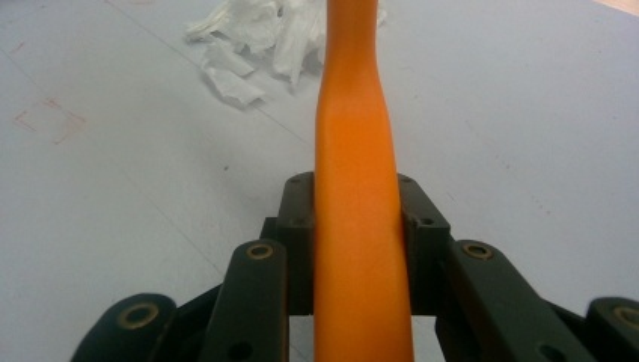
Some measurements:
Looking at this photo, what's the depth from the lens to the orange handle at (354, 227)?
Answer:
It's roughly 3.2 inches from the lens.
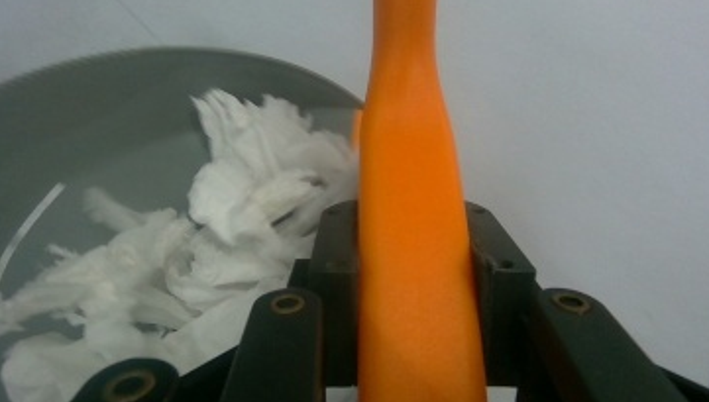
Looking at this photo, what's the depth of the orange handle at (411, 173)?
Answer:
It's roughly 3.7 inches from the lens.
